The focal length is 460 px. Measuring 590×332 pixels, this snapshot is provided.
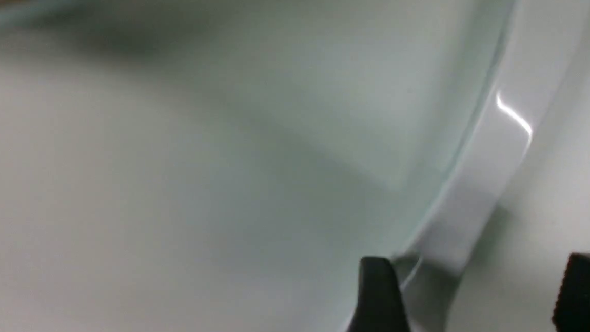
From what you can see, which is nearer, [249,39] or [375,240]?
[249,39]

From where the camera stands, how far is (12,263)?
0.131 m

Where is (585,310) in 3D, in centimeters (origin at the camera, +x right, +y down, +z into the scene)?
(6.3, 3.1, 9.8)

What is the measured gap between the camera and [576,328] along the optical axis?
102 millimetres

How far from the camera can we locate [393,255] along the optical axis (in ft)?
0.454

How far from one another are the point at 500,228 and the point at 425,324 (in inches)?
1.50

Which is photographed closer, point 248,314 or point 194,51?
point 194,51

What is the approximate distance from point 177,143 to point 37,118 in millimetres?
34

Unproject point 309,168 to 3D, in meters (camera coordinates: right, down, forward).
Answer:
(0.004, 0.001, 0.128)

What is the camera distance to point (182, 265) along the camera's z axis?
135 mm

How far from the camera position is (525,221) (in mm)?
139

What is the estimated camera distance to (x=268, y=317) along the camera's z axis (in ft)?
0.471

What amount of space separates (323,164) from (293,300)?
0.045 metres

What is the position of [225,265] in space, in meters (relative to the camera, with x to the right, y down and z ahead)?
(-0.020, 0.029, 0.136)

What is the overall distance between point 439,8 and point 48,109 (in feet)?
0.324

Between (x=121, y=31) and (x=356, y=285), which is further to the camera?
(x=356, y=285)

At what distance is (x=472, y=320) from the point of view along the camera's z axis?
15.1cm

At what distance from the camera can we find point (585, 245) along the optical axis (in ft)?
0.473

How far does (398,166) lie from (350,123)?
19 mm

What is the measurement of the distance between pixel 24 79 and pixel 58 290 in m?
0.060

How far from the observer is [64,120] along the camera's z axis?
0.386ft
